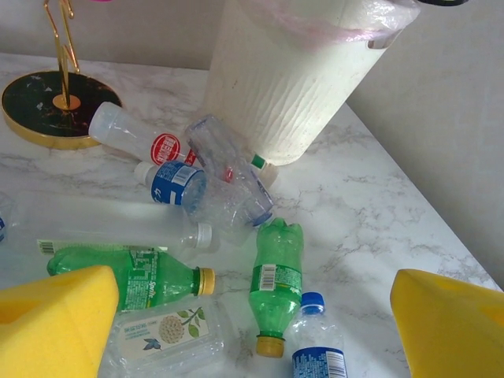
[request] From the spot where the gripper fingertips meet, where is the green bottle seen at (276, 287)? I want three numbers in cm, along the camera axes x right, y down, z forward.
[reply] 2.7, 8.3, 25.0
